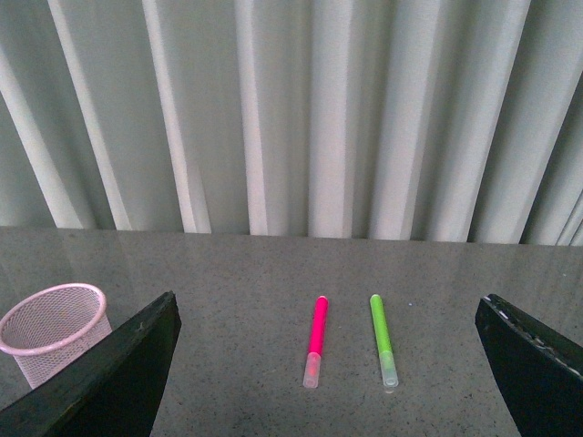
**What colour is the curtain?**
Light grey

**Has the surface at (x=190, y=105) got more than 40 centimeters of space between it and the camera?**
yes

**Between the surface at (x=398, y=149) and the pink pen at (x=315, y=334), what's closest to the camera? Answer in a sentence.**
It's the pink pen at (x=315, y=334).

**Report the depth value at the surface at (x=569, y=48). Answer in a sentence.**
I'd estimate 46.4 centimeters.

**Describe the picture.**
A pink mesh-like basket and two pen-like sticks, one pink and one green, sit on a dark surface in front of a pale curtain, with black gripper fingers at the sides.

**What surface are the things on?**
They are on a dark grey, speckled flat surface.

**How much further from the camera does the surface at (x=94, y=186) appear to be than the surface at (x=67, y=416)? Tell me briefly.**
About 61.9 centimeters.

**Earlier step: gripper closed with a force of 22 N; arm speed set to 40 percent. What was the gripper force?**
The gripper force was 22 N.

